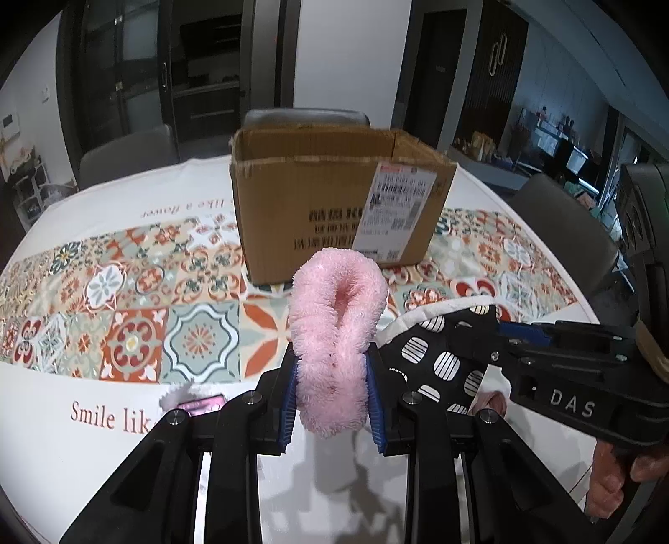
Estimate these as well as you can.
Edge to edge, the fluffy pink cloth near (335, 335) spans three centimetres.
